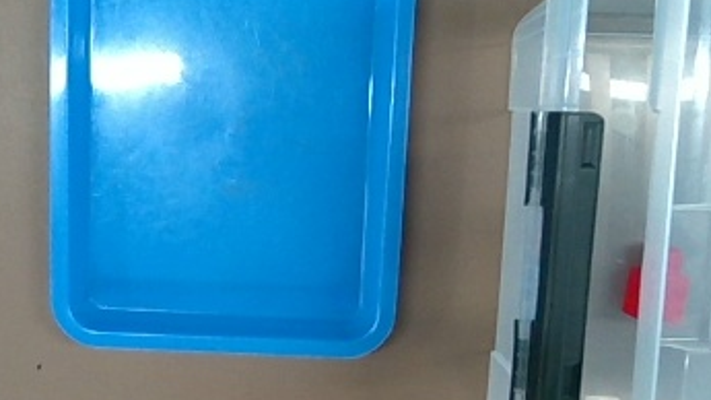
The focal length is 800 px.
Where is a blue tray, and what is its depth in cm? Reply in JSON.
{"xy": [233, 36], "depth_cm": 60.4}
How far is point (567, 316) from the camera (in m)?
0.459
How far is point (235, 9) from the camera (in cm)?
60.1
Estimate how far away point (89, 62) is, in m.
0.608
